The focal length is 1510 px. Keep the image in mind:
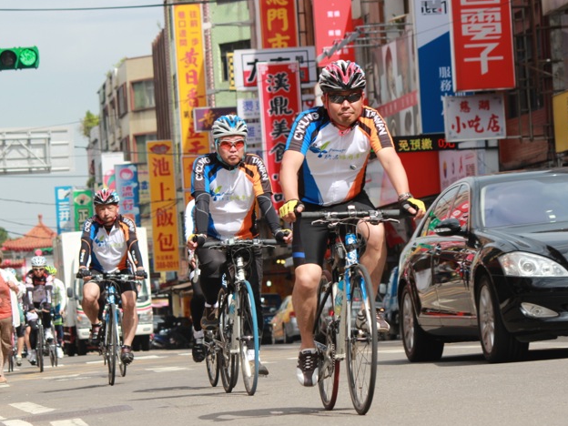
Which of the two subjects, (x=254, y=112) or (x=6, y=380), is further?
(x=254, y=112)

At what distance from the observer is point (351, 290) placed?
831cm

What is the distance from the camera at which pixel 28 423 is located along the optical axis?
32.3 feet

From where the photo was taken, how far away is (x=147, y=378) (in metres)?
16.0

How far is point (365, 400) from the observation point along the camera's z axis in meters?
8.17

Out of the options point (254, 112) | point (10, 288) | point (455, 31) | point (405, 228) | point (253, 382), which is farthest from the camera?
point (254, 112)

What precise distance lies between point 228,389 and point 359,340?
341 centimetres

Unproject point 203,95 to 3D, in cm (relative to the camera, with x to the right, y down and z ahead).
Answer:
(-357, -522, 6670)

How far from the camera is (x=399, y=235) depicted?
3925 centimetres

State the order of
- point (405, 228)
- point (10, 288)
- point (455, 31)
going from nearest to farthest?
point (10, 288) < point (455, 31) < point (405, 228)

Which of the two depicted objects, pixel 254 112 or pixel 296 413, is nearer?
pixel 296 413

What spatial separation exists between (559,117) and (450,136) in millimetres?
2364

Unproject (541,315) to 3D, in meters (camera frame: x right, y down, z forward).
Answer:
(2.01, 0.80, 11.80)

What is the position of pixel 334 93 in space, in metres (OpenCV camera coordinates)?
(0.30, -0.71, 8.88)

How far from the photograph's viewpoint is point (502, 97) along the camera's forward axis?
2975 centimetres

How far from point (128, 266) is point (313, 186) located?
6.50 meters

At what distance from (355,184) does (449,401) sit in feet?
4.69

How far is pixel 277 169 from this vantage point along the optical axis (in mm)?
45096

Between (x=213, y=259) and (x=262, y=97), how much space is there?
3192 cm

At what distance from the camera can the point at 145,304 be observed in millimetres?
38686

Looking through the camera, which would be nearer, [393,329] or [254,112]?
[393,329]

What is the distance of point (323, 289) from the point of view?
894cm

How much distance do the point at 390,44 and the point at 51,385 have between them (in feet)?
73.5
